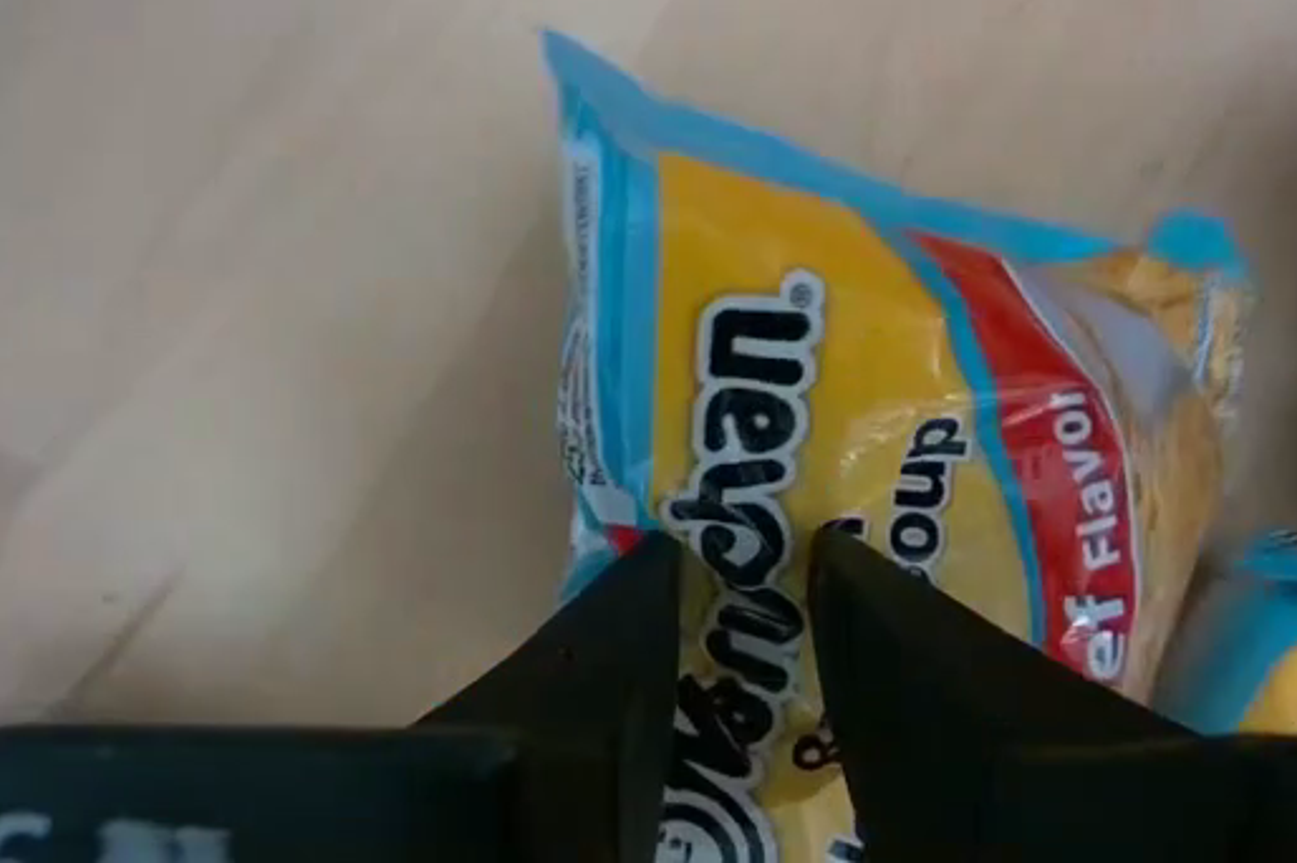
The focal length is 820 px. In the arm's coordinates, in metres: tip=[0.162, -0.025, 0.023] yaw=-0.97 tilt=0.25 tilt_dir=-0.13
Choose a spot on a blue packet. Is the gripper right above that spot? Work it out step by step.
Blue packet: pixel (912, 435)
Where the gripper would land: (740, 560)
Offset right in the picture ≈ 0.020 m
Offset up in the picture ≈ 0.018 m
Picture right, in the arm's axes = (cos(yaw), sin(yaw)) = (cos(-0.97), sin(-0.97)) = (0.565, -0.825)
Picture up, in the arm's axes = (-sin(yaw), cos(yaw)) = (0.825, 0.565)
Move = offset right · picture right + offset up · picture up = 0.020 · (0.565, -0.825) + 0.018 · (0.825, 0.565) = (0.026, -0.006) m
Target = tip + move = (0.162, -0.025) + (0.026, -0.006) = (0.188, -0.031) m
Length of the move = √(0.026² + (-0.006)²) = 0.027 m
Lined up (within 0.02 m)? 0.027 ≥ 0.02, so no
